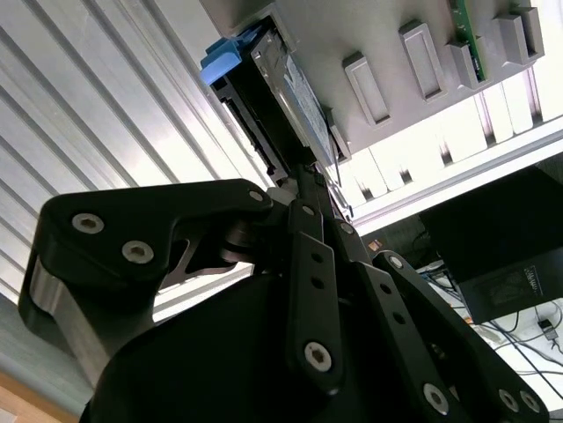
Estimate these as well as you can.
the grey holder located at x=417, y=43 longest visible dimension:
60 mm
